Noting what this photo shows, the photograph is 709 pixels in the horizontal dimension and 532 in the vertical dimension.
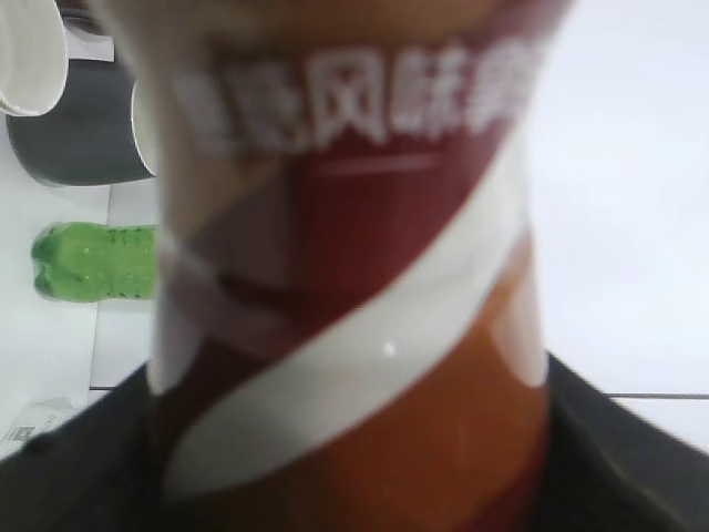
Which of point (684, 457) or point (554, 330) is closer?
point (684, 457)

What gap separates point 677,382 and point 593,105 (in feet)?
0.993

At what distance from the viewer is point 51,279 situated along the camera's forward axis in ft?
1.381

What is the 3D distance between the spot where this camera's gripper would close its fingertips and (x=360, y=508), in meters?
0.058

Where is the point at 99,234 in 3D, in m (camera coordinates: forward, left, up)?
(0.432, 0.204, 0.009)

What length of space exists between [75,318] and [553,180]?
477 mm

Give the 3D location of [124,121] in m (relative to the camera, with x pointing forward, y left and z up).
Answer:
(0.385, 0.164, 0.088)

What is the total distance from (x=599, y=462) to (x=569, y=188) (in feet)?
1.786

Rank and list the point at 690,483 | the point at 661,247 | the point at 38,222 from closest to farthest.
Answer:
1. the point at 690,483
2. the point at 38,222
3. the point at 661,247

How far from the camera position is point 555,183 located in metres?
0.567

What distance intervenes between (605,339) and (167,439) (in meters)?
0.578

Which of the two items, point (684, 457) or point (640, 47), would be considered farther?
point (640, 47)

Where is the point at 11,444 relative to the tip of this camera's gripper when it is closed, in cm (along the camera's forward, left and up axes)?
(24.5, 23.0, -10.8)

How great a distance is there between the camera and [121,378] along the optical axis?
50.6 cm

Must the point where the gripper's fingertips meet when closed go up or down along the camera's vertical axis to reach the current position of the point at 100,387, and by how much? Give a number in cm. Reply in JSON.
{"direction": "down", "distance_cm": 10.5}

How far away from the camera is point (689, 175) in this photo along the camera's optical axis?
0.572 metres

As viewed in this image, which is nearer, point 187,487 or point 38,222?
point 187,487

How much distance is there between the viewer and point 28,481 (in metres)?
0.066

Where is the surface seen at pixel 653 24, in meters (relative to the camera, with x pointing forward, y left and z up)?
(0.570, -0.308, 0.230)

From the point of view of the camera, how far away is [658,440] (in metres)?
0.073

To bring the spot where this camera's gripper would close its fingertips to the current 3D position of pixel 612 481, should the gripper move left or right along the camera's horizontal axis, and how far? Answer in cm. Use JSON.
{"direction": "right", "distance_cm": 3.0}

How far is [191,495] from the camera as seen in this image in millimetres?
71

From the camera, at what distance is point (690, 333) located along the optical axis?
572 mm

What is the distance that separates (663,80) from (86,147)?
1.809 ft

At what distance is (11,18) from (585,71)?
1.670 feet

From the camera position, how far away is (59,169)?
39.1 cm

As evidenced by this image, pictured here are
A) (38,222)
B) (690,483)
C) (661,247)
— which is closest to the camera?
(690,483)
